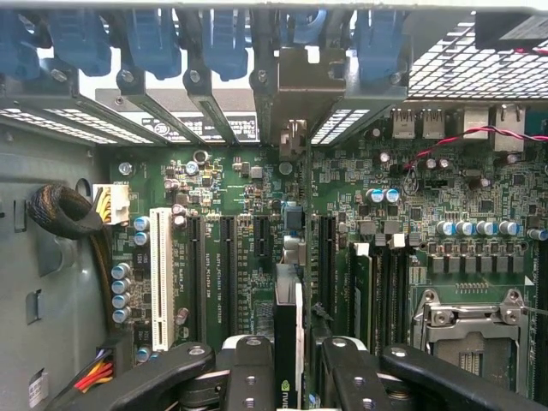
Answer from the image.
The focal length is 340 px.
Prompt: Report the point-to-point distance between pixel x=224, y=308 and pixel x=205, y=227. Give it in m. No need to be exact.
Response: I get 0.05 m.

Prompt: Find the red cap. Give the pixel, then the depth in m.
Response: This image doesn't seem to have a red cap in it.

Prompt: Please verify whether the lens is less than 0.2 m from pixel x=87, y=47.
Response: yes

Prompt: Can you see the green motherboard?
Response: yes

